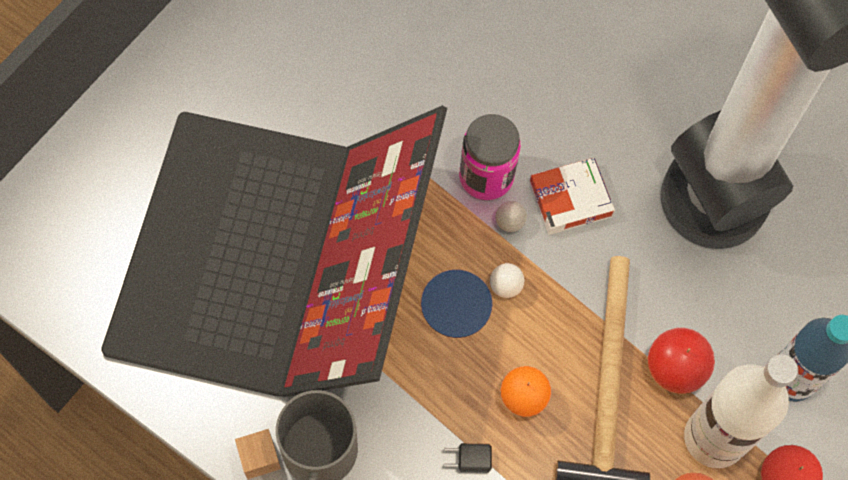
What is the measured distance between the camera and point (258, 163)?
1.74 m

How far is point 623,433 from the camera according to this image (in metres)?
1.64

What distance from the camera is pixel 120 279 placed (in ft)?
5.55

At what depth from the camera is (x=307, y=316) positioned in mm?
1652

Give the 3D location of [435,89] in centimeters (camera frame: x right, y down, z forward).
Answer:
(1.5, -20.2, 180.2)

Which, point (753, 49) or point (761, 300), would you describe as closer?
point (753, 49)

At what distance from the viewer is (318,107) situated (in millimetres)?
1788

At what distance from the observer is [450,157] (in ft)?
5.79

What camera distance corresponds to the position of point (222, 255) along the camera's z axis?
5.559ft

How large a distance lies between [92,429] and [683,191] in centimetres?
120.4

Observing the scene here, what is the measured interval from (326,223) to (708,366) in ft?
1.66

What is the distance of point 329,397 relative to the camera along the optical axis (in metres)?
1.55

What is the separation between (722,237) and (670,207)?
0.07m

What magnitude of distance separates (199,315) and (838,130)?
87.5 centimetres

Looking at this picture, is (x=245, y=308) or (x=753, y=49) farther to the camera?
(x=245, y=308)

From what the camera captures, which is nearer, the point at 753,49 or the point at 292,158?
the point at 753,49

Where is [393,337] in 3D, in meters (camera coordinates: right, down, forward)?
(-0.038, 0.121, 1.673)

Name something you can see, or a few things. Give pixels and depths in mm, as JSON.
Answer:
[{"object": "box", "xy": [571, 196], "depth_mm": 1724}, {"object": "block", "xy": [257, 454], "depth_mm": 1574}]
